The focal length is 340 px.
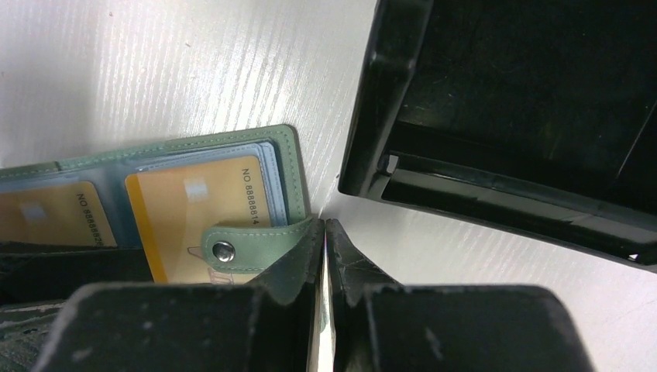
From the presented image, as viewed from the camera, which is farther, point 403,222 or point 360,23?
point 403,222

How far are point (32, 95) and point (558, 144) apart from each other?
228 mm

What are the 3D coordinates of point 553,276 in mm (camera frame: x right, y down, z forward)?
(102, 40, 150)

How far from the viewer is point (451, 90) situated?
132 millimetres

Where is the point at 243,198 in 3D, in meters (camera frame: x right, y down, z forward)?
(-0.035, 0.005, 0.142)

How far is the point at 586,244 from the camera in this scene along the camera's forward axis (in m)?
0.11

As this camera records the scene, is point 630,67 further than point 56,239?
No

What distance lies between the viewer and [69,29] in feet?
0.46

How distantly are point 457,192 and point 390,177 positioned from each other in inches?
0.89

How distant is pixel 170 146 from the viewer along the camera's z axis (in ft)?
0.48

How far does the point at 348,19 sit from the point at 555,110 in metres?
0.09

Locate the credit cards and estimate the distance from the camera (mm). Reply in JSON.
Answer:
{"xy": [197, 205], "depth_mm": 142}

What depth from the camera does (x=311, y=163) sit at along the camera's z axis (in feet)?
0.48

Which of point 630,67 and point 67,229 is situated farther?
point 67,229

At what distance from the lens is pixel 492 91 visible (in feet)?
0.43

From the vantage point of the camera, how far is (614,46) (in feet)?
0.40

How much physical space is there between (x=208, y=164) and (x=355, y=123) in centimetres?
8.2

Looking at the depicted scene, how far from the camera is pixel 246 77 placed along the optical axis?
0.457 ft

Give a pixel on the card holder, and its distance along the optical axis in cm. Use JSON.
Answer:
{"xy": [194, 147], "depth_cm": 14.4}
